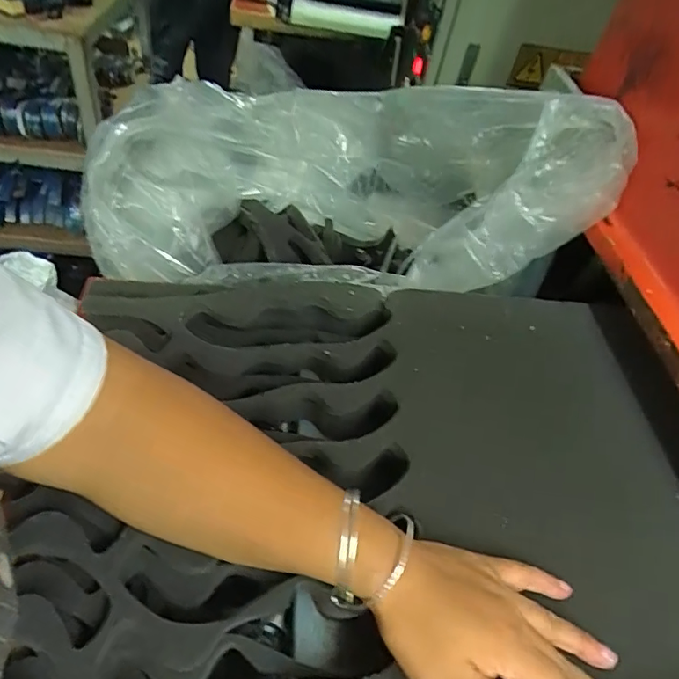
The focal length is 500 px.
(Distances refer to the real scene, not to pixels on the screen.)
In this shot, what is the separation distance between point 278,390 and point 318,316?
9.4cm

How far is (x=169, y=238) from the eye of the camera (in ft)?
1.92

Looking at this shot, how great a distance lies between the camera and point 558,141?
0.54 m

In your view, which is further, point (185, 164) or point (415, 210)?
point (415, 210)

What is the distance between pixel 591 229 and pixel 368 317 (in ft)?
0.88

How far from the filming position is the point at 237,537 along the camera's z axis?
1.007 feet

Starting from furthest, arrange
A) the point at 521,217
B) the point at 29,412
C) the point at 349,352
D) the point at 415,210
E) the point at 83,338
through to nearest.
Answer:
the point at 415,210
the point at 521,217
the point at 349,352
the point at 83,338
the point at 29,412

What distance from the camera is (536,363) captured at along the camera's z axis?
0.49m

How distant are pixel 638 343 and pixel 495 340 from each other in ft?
0.66

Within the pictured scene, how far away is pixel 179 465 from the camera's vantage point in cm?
30.3

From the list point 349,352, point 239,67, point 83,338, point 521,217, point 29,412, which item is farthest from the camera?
point 239,67

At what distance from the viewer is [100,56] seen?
126.7cm

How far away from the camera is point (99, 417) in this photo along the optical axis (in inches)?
12.08

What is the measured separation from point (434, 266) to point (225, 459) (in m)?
0.37

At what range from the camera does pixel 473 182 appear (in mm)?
701

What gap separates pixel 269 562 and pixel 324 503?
51 mm

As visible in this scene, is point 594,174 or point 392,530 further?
point 594,174

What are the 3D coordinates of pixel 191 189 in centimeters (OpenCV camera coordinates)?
(-18.1, -18.3, 61.5)

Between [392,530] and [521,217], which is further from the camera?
[521,217]

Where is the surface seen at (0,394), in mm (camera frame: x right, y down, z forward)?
(-168, 27, 250)

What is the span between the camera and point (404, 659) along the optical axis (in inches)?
11.12

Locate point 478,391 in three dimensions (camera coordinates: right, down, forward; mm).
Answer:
(131, 49, 474)

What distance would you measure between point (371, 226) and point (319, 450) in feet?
1.53
